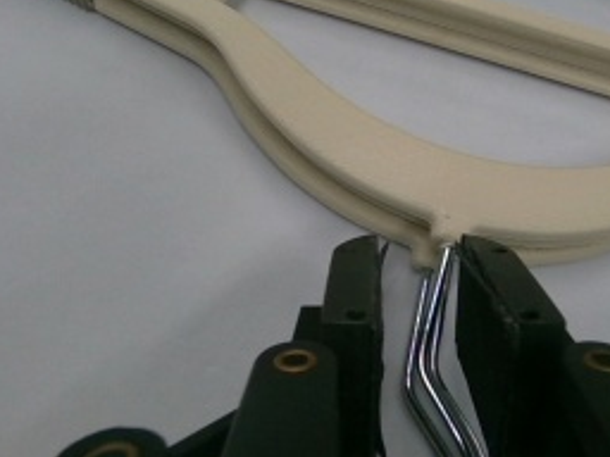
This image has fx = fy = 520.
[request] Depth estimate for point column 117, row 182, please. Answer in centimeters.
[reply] ~12.5cm
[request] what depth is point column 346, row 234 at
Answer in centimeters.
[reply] ~12.2cm
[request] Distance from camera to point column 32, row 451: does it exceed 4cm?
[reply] Yes
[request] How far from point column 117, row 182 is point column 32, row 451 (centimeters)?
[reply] ~5.8cm
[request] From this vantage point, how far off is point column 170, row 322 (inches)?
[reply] ~4.4in
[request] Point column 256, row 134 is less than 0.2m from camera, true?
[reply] Yes
